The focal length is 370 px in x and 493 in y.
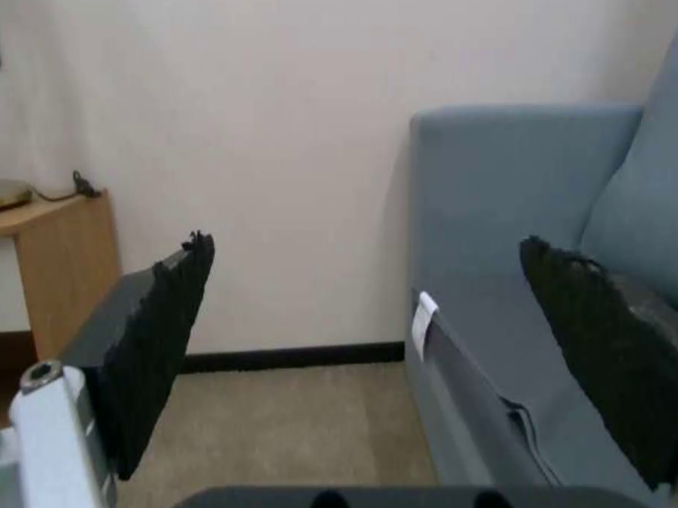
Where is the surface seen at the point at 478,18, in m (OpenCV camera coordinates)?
(0.372, -0.471, 0.972)

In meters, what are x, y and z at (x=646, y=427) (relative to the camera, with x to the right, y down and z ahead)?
(0.065, 0.028, 0.079)

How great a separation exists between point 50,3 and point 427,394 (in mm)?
1159

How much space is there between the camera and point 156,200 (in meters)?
1.015

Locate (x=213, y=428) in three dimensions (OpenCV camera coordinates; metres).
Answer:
(-0.320, 0.334, 0.932)

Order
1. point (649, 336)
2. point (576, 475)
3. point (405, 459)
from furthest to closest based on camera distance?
point (405, 459) → point (576, 475) → point (649, 336)

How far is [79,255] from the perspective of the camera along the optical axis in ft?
2.810

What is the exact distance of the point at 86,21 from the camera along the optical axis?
921mm

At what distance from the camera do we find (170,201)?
101.7cm

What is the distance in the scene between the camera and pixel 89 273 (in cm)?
89.8

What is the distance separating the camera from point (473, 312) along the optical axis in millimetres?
691

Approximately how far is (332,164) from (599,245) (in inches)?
25.69

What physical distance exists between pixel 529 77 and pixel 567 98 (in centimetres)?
12.0

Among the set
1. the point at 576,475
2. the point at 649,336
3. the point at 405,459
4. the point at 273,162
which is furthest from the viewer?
the point at 273,162

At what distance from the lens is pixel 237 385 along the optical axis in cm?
106.8

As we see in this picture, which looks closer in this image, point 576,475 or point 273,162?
point 576,475

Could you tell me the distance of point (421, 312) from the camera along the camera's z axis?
0.747 meters

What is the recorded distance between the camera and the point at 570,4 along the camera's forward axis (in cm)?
97.5

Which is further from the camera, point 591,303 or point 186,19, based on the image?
point 186,19

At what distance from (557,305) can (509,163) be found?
86.3cm

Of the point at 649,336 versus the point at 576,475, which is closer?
the point at 649,336

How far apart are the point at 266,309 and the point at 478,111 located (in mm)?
706

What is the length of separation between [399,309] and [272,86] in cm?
60.5
